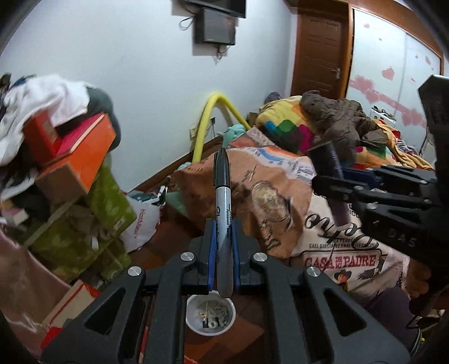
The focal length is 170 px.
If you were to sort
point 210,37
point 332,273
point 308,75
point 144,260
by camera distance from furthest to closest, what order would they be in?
1. point 308,75
2. point 210,37
3. point 144,260
4. point 332,273

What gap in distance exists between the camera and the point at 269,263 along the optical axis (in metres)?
0.07

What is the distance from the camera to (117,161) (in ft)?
2.92

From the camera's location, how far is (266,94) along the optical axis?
2123mm

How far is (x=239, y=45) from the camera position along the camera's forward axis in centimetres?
125.0

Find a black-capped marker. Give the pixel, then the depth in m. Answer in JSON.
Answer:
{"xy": [222, 196], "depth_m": 0.131}

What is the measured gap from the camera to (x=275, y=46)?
68.90 inches

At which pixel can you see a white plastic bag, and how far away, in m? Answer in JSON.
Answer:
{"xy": [140, 223], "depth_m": 0.804}

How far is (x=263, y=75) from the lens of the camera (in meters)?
1.83

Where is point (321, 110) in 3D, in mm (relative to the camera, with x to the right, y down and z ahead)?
(492, -360, 726)

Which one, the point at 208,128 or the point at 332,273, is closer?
the point at 332,273

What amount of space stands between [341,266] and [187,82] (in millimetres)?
1315

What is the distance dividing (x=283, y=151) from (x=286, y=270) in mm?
706

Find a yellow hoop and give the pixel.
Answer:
[208,118]

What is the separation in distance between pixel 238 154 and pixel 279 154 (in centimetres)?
20.5

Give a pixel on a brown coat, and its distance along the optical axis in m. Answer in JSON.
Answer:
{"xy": [345, 118], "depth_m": 0.614}

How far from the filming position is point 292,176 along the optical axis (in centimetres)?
58.6

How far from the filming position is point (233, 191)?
0.50 metres

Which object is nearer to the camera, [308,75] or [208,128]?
[208,128]

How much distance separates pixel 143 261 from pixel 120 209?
1.380 ft

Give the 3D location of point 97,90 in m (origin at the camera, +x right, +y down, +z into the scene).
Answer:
(-0.460, -0.330, 0.428)

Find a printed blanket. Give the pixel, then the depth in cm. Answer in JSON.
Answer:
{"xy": [322, 223], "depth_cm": 43.4}
